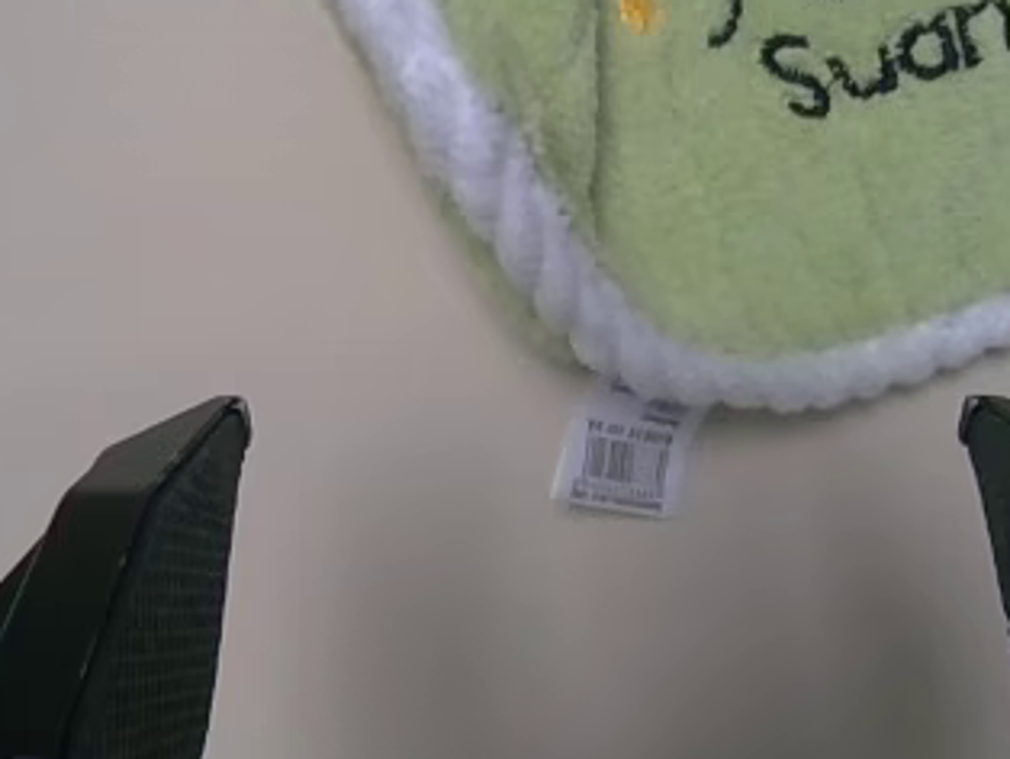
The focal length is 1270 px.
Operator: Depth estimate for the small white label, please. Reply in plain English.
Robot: Close to 205 mm.
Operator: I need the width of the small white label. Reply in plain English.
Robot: 20 mm or so.
